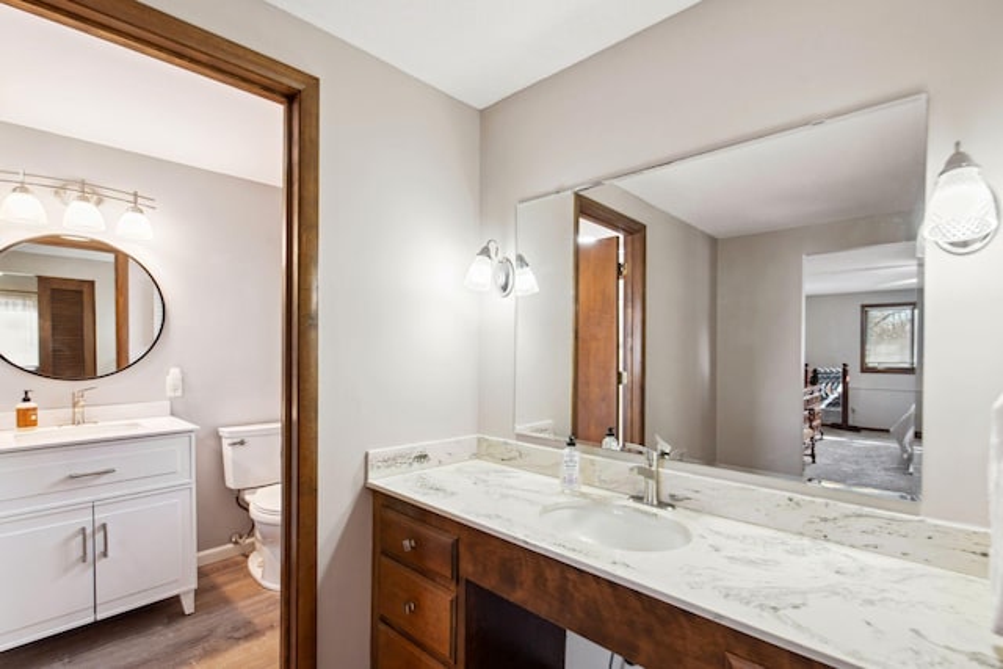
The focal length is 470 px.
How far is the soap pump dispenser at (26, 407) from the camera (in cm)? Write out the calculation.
Edge pixels: (25, 389), (25, 429)
Real size ≈ 18.8 cm
Size in pixels = 429 - 389 = 40 px
Depth = focal length × real size / size in pixels = 470 × 18.8 / 40 = 220.9 cm
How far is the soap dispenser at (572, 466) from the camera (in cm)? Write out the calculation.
Edge pixels: (570, 434), (570, 491)
Real size ≈ 19.6 cm
Size in pixels = 491 - 434 = 57 px
Depth = focal length × real size / size in pixels = 470 × 19.6 / 57 = 161.6 cm
